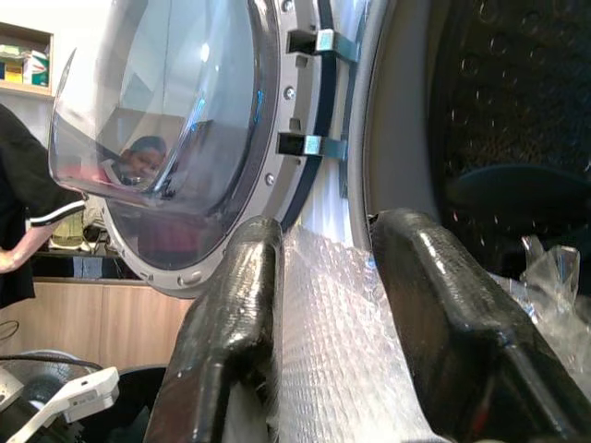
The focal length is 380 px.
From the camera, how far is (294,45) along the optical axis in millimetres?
297

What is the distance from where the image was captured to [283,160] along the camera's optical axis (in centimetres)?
31.9

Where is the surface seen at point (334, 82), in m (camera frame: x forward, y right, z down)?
(0.300, 0.032, -0.109)

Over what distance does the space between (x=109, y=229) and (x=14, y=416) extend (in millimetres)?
322

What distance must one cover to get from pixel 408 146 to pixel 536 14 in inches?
11.13

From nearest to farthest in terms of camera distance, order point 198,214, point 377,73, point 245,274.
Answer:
point 245,274, point 377,73, point 198,214

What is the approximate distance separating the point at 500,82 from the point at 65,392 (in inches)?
20.90

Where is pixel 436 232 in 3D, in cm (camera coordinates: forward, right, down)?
(7.4, 2.8, 0.3)

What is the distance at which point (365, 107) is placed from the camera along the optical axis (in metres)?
0.285

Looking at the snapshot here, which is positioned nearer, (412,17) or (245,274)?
(245,274)

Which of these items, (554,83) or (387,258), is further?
(554,83)

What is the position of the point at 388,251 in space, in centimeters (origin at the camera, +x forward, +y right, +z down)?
(8.8, 2.2, 0.8)

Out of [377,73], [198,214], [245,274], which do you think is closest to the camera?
[245,274]

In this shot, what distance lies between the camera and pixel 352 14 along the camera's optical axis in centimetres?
28.9

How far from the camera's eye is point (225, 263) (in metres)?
0.072

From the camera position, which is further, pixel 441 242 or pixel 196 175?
pixel 196 175

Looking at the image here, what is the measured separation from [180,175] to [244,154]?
0.232 ft

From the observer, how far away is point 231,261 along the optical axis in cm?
7.1

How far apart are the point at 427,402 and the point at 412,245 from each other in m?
0.030

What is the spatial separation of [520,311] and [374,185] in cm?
23.3

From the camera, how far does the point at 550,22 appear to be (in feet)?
1.433

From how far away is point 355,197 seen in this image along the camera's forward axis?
0.285 metres

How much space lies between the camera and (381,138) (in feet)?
0.970
